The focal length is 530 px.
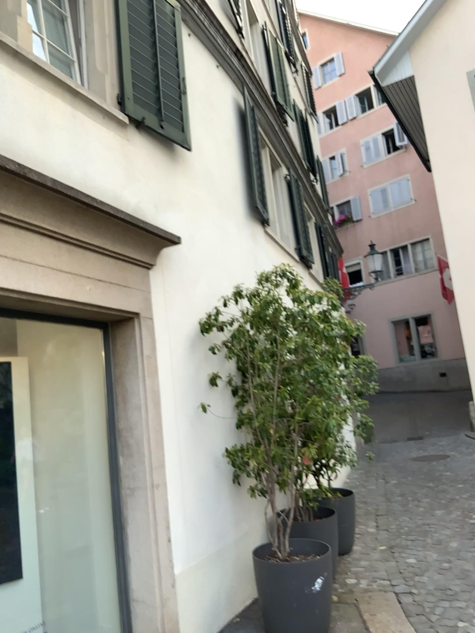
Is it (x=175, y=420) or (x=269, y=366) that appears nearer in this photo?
(x=175, y=420)

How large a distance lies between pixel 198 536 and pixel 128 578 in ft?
1.87

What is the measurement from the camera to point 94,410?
3604mm

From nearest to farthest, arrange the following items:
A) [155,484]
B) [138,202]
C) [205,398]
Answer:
[155,484]
[138,202]
[205,398]

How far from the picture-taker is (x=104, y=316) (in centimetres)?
333

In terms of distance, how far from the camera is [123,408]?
342 centimetres

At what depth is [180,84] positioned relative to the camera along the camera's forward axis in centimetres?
446

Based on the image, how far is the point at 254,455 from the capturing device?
3.90 meters

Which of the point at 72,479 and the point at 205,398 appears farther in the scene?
the point at 205,398

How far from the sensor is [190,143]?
4.56 meters

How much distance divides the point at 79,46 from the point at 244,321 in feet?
7.61

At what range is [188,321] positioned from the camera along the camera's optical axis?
407cm

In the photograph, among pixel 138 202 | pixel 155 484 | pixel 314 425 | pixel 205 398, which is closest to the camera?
pixel 155 484

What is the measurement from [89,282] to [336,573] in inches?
123

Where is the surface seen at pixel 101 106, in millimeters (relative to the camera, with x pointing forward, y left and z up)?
(3551, 917, 1395)

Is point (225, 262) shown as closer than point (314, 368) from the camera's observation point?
No

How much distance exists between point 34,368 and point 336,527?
8.97 feet

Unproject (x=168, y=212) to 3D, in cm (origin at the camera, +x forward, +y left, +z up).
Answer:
(407, 54, 78)

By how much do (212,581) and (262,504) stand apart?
0.98 metres

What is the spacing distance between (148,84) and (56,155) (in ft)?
4.45

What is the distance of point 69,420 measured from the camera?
370 cm

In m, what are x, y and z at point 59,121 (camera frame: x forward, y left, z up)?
(3.12, 1.05, 1.14)

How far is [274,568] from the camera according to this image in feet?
11.2
